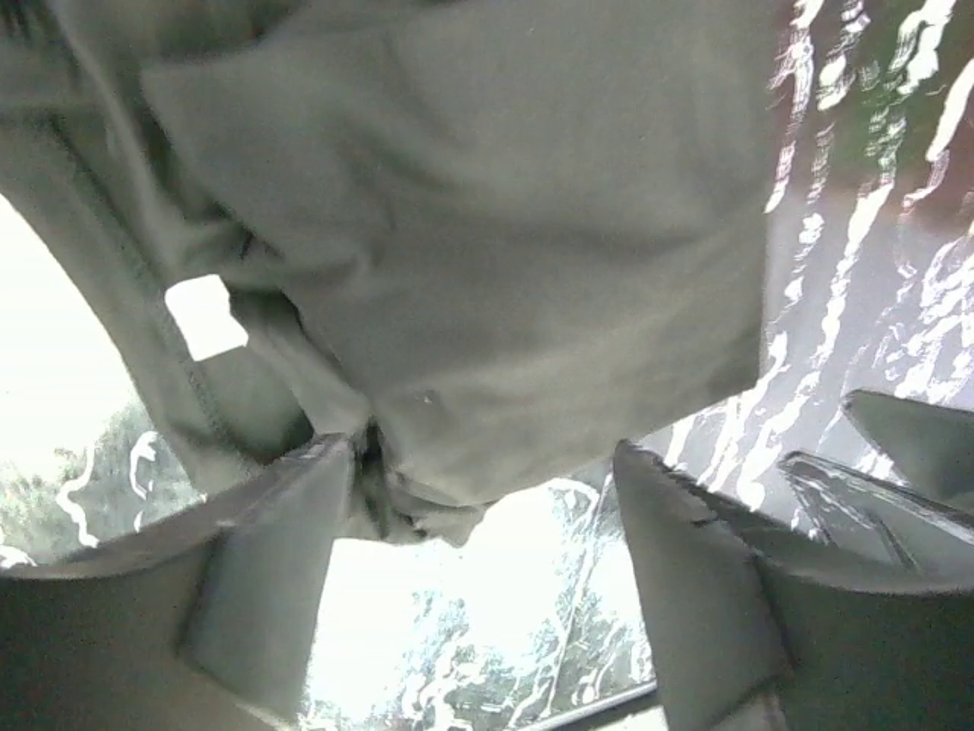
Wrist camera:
[INFO] the fabric at (519, 331) separation from fingertips (meters): 0.07
